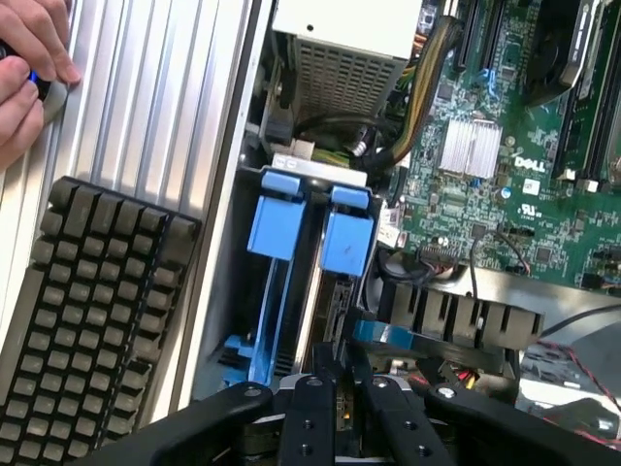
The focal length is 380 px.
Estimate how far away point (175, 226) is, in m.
0.307
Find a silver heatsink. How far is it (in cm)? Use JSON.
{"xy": [471, 146], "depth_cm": 30.7}
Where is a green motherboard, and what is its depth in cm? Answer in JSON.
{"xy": [561, 223], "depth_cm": 31.8}
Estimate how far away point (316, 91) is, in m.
0.227
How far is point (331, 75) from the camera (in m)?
0.199
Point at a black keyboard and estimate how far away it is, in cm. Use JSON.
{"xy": [102, 283], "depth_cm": 30.5}
